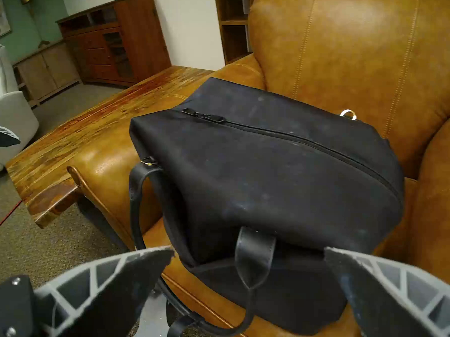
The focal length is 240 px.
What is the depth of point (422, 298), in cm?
6.5
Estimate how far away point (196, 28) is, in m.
2.073
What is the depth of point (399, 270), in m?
0.076
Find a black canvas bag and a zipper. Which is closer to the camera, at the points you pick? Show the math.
Black canvas bag: pixel (264, 179), depth: about 25.6 cm
Zipper: pixel (217, 119), depth: about 35.2 cm
Depths: 25.6 < 35.2
Closer to the camera: black canvas bag
